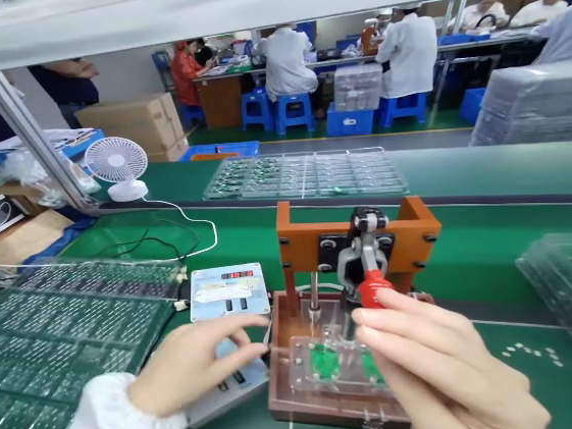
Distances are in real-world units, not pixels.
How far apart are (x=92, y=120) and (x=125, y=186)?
1477mm

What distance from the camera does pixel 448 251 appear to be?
65.0 cm

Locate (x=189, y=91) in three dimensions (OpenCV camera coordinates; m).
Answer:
(-1.208, -2.027, 3.860)

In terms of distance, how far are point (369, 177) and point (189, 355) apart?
74.0 cm

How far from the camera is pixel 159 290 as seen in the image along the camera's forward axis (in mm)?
517

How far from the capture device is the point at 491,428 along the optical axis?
0.159 metres

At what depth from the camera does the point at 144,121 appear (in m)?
1.849

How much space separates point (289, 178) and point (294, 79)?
276.9 centimetres

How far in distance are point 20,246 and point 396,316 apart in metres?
0.903

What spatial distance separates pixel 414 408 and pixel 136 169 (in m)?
0.860

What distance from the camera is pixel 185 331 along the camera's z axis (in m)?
0.285

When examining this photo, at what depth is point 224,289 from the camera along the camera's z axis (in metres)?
0.485

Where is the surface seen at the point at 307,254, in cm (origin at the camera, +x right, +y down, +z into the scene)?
(1.6, 4.7, 28.5)

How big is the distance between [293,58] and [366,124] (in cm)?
108.1

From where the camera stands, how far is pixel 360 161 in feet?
3.274

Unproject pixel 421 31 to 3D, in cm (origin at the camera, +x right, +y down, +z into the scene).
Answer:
(103.1, -192.3, 280.4)

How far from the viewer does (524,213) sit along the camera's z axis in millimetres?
722

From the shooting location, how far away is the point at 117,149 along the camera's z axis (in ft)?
2.454
